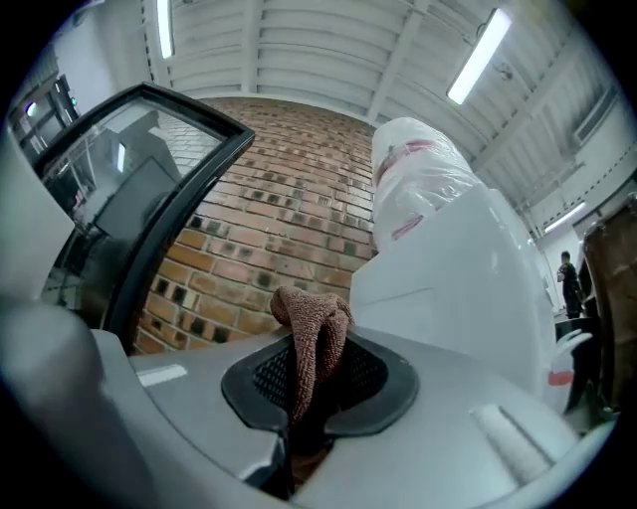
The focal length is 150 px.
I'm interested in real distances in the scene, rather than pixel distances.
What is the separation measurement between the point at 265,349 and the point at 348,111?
1995 mm

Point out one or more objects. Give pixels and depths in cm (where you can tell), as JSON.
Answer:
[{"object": "water dispenser", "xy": [448, 289]}, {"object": "cloth", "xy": [311, 339], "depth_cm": 7.6}]

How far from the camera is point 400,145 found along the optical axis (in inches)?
11.49

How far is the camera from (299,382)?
6.8cm

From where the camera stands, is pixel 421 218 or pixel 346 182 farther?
pixel 346 182

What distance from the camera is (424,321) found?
0.366ft

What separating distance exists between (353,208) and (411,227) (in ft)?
1.41

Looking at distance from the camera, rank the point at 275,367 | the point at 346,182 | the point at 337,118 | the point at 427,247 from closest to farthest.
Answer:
1. the point at 275,367
2. the point at 427,247
3. the point at 346,182
4. the point at 337,118

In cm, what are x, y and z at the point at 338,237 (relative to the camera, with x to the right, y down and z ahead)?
(6.6, -4.9, 53.2)

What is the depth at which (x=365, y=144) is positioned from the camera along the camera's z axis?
3.036 feet

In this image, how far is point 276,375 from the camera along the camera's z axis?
0.204 ft

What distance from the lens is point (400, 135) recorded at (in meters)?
0.31

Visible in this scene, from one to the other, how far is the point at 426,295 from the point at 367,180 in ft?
2.44

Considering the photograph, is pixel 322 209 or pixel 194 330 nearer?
pixel 194 330

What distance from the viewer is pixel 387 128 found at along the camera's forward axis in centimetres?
35.7

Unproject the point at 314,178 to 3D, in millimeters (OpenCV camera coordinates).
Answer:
(-28, -326, 637)

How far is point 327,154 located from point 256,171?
0.41 metres

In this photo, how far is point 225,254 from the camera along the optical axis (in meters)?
0.42
